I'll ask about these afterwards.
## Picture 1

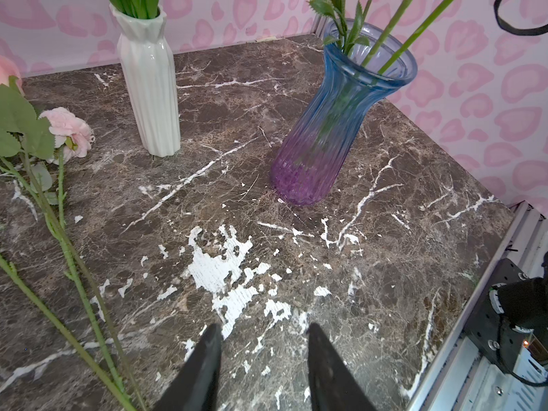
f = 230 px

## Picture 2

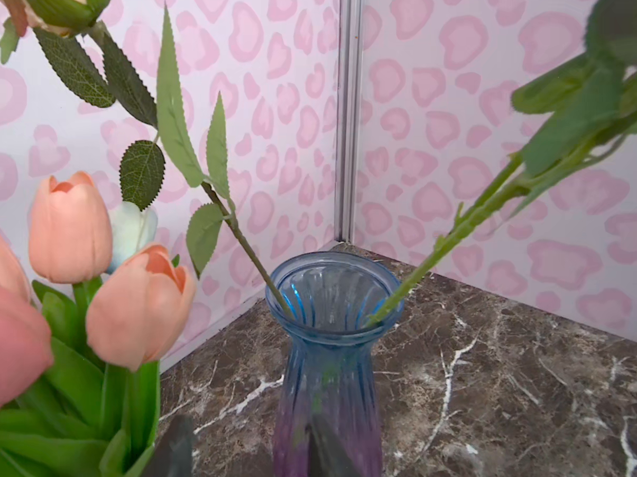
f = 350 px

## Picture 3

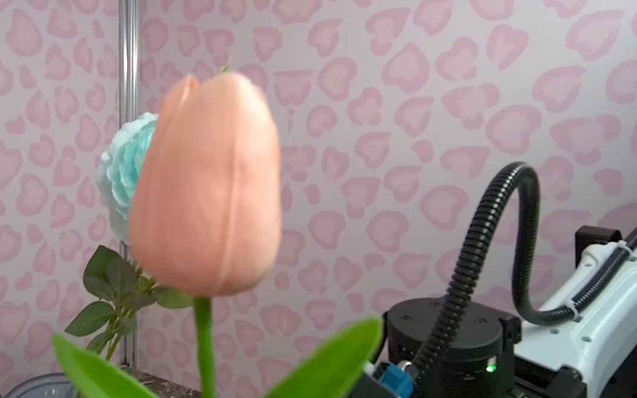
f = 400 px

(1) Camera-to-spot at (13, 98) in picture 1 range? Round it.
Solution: about 28 cm
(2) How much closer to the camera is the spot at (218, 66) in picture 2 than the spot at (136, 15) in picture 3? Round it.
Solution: 36 cm
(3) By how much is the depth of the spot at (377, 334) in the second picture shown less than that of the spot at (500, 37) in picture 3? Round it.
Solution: 47 cm
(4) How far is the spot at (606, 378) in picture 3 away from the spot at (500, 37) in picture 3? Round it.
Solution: about 51 cm
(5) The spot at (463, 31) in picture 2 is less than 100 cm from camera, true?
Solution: yes
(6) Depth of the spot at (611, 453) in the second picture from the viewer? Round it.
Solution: about 43 cm
